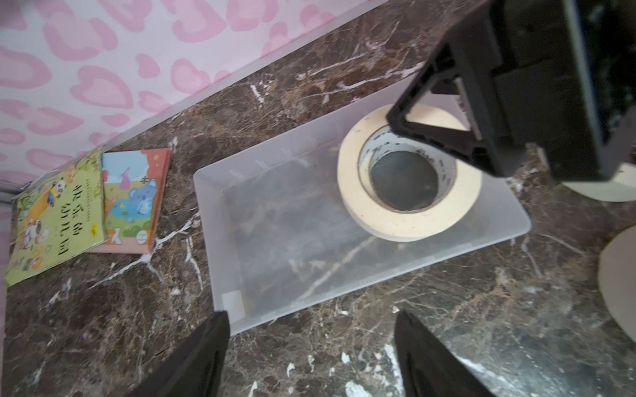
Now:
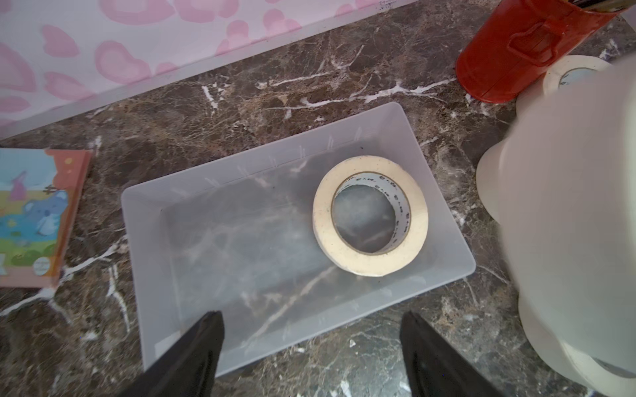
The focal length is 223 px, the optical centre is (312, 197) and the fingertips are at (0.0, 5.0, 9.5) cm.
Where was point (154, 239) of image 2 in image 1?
[218, 215]
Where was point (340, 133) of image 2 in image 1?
[375, 106]
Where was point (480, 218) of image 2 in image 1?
[543, 183]
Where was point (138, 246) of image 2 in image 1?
[208, 220]
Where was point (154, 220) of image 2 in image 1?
[217, 200]
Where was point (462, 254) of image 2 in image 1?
[514, 215]
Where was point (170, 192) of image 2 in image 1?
[228, 174]
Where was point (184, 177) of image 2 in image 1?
[238, 159]
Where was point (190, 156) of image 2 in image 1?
[243, 145]
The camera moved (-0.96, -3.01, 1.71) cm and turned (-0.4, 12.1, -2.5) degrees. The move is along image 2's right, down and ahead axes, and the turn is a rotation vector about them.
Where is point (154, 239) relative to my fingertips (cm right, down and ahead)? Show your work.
Same point in image 1: (218, 215)
Lens distortion: small
Without the rotation = (218, 215) rotated by (0.4, -12.1, 2.5) degrees = (155, 210)
Parallax in y = 210 - 239 = -29 px
Pixels from centre = 210 - 197 = 13 px
Depth = (focal length · move down - pixels from centre · move ahead) / parallax = (223 · (-3.01) - 13 · 1.71) / (-29) = (-671.23 - 22.23) / (-29) = -693.46 / (-29) = 23.9 cm
Right of the camera ≈ -16.9 cm
Down from the camera ≈ 4.3 cm
From the fingertips = (right, down, depth) - fingertips = (-16.9, 4.3, 23.9) - (0.0, 5.0, 9.5) = (-16.9, -0.7, 14.4) cm
Between the fingers? no
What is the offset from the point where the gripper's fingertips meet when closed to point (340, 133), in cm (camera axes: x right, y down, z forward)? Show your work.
Same point in image 1: (375, 106)
Lens distortion: small, but non-square pixels can throw off triangulation
Depth ≈ 24.8 cm
Right of the camera ≈ 3.2 cm
Down from the camera ≈ -6.7 cm
From the fingertips = (right, down, depth) - fingertips = (3.2, -6.7, 24.8) - (0.0, 5.0, 9.5) = (3.2, -11.7, 15.3) cm
Between the fingers? no
